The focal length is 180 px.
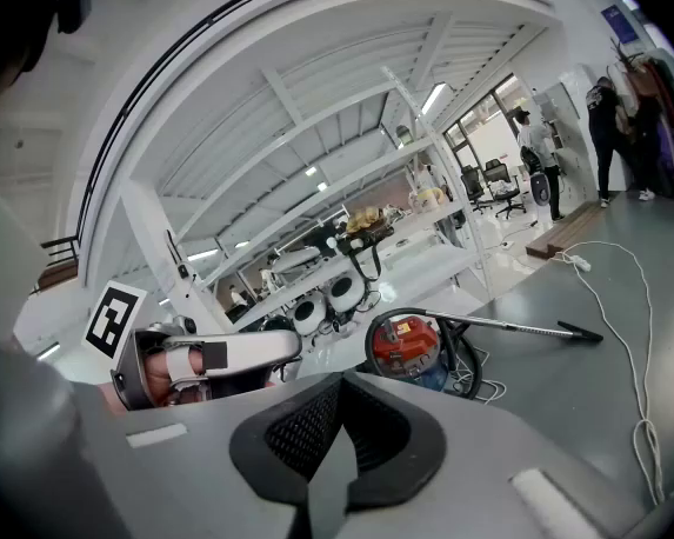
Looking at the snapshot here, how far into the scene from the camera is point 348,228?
110.4 cm

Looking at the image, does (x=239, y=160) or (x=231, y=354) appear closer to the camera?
(x=231, y=354)

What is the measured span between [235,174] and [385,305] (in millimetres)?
1283

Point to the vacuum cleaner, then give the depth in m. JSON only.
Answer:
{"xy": [411, 345], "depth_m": 0.628}

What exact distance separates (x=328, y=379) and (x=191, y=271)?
159.3 centimetres

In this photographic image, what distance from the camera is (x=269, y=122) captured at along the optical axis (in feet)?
6.001

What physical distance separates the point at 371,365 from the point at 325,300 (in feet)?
2.730

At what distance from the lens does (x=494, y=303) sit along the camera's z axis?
981mm

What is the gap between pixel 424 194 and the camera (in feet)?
3.695

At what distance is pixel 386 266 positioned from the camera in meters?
1.769

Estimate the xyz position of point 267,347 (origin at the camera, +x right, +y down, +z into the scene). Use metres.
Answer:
(-0.051, 0.057, 0.119)

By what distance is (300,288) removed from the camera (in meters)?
1.137

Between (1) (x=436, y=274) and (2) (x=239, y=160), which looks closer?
(1) (x=436, y=274)

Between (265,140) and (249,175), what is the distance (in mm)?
1622

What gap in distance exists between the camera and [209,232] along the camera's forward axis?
1464 millimetres

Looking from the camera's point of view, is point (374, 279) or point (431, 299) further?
point (431, 299)

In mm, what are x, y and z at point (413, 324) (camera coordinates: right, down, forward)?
(332, 235, 710)

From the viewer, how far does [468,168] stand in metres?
3.678
